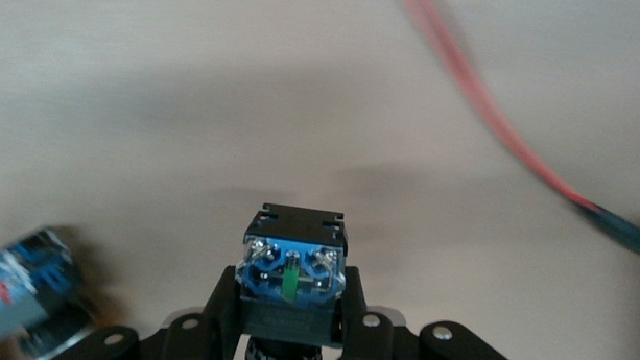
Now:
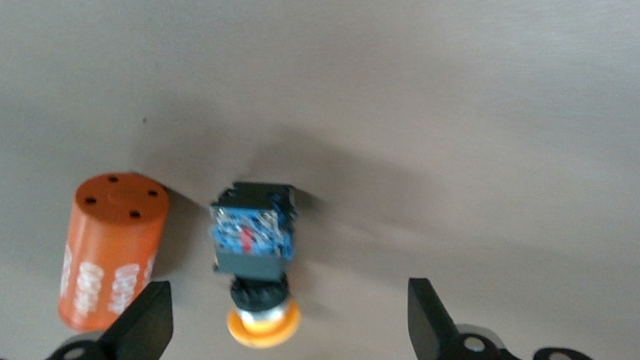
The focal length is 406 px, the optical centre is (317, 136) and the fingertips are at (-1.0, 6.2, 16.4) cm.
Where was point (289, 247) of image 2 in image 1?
[56, 278]
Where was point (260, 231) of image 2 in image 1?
[5, 277]
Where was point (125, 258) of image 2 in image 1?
out of view
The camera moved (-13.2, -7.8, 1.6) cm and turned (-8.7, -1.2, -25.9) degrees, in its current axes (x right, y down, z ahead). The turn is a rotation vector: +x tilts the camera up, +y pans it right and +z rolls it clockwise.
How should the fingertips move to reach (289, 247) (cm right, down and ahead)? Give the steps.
In image 1: (56, 278)
Lens distortion: small
Without the rotation = (56, 278) rotated by (8.7, 1.2, 25.9) degrees = (51, 92)
Disparity in x = 51 - 289 = -238 px
Pixels from centre = 51 - 317 = -266 px
Depth = (focal length * move right - pixels from centre * move ahead) / disparity = (406 * (-13.2) - (-266) * 1.6) / (-238) = (-5359.2 - (-425.6)) / (-238) = -4933.6 / (-238) = 20.7 cm
Right of the camera = (x - centre x) * depth / focal length = (289 - 317) * 20.7 / 406 = -1.4 cm
Down from the camera = (y - centre y) * depth / focal length = (247 - 136) * 20.7 / 406 = 5.7 cm
From the fingertips = (right, down, depth) - fingertips = (-1.4, 5.7, 20.7) - (-1.0, 6.2, 16.4) = (-0.4, -0.5, 4.3) cm
Between the fingers? no
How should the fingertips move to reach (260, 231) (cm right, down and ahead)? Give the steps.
In image 1: (5, 277)
Lens distortion: small
Without the rotation = (5, 277) rotated by (8.7, 1.2, 25.9) degrees = (7, 70)
Disparity in x = 7 - 260 = -253 px
Pixels from centre = 7 - 317 = -310 px
Depth = (focal length * move right - pixels from centre * move ahead) / disparity = (406 * (-13.2) - (-310) * 1.6) / (-253) = (-5359.2 - (-496)) / (-253) = -4863.2 / (-253) = 19.2 cm
Right of the camera = (x - centre x) * depth / focal length = (260 - 317) * 19.2 / 406 = -2.7 cm
Down from the camera = (y - centre y) * depth / focal length = (231 - 136) * 19.2 / 406 = 4.5 cm
From the fingertips = (right, down, depth) - fingertips = (-2.7, 4.5, 19.2) - (-1.0, 6.2, 16.4) = (-1.7, -1.7, 2.8) cm
Between the fingers? no
